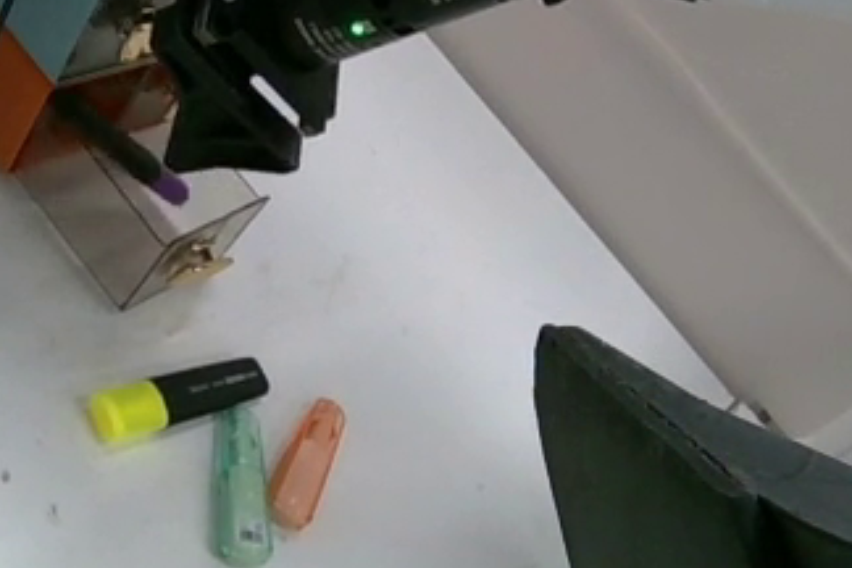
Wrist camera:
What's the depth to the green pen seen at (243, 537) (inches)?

19.4 inches

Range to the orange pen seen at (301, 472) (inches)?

21.2 inches

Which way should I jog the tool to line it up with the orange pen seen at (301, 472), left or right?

right

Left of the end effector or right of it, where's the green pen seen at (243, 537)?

left

